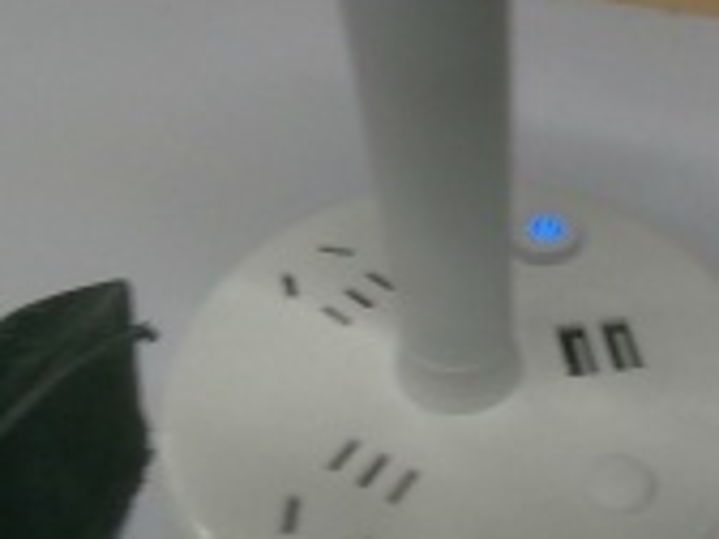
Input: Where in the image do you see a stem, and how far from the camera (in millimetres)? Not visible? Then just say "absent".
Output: <430, 109>, 128 mm
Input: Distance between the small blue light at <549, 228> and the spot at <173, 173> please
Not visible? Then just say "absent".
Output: 129 mm.
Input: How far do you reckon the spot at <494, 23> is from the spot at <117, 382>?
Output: 68 mm.
